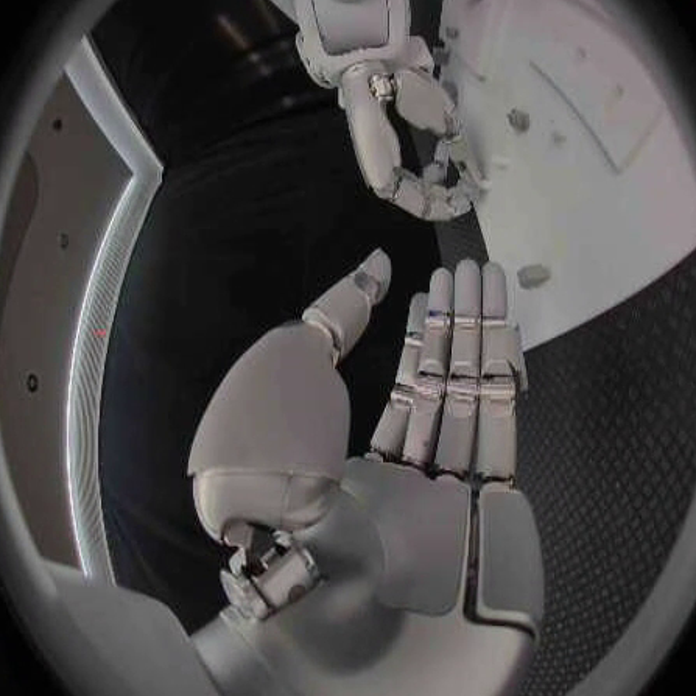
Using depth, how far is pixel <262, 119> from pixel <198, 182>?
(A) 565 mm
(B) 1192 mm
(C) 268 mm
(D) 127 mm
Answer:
(A)
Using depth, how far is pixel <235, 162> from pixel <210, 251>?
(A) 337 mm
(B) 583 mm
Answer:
(B)
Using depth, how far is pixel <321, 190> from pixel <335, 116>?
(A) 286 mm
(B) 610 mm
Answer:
(B)
